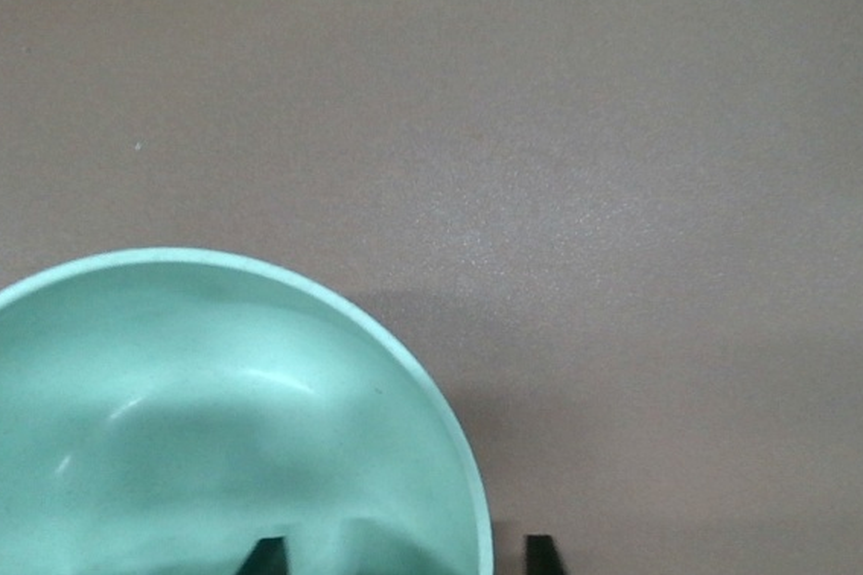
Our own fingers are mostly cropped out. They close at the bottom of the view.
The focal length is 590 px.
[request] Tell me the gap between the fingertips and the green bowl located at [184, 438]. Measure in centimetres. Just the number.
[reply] 7.0
